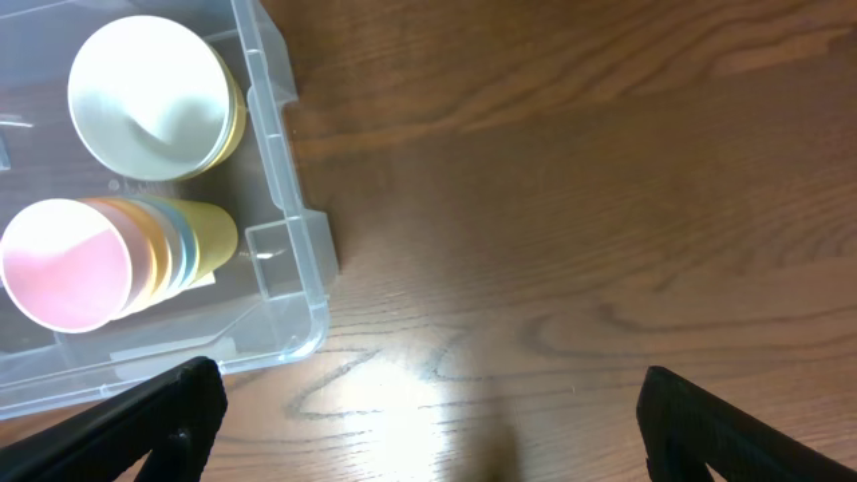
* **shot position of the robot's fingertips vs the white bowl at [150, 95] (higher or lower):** lower
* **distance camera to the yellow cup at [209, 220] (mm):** 347
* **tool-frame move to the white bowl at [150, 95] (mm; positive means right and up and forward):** [-232, 31, 306]
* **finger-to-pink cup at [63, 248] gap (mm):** 252
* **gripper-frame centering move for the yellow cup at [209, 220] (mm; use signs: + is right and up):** [-174, -59]
